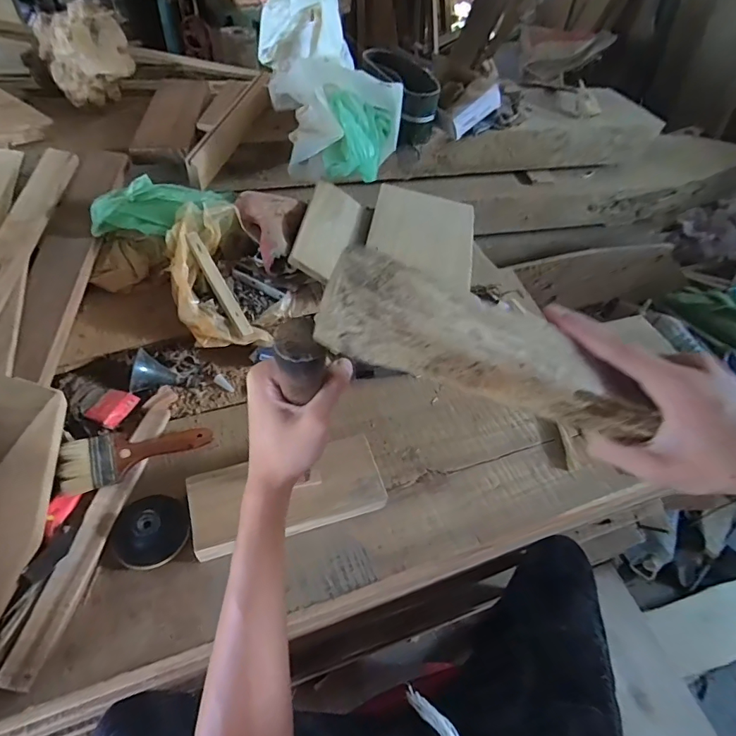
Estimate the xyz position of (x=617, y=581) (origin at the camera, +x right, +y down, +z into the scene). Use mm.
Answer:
(632, 546, 1102)

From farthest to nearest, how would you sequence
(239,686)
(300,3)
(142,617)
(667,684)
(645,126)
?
(645,126) → (667,684) → (300,3) → (142,617) → (239,686)

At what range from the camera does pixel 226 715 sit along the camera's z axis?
28.2 cm

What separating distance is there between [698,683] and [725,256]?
5.655 feet

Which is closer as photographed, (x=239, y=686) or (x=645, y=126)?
(x=239, y=686)

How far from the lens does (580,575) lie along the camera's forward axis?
676 millimetres

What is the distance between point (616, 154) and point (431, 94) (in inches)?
25.35

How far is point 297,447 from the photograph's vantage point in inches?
12.60

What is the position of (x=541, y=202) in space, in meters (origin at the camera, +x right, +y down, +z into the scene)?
(0.464, -0.439, 1.225)

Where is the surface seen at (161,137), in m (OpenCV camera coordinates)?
(-0.403, -0.445, 0.862)

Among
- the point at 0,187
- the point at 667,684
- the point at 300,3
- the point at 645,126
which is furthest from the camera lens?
the point at 645,126

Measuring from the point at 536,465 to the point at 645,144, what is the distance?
1.062 meters

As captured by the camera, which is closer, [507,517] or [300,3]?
[507,517]

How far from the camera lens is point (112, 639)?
447 mm

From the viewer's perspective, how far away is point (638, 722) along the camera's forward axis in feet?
3.122

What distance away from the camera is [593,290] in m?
1.485

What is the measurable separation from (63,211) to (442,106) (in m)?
0.813

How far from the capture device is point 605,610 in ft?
3.466

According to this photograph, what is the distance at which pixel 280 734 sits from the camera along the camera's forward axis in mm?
301

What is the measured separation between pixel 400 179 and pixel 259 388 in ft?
3.163

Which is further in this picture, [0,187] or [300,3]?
[300,3]

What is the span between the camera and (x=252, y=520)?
1.054 feet

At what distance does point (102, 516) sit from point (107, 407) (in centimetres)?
16.7
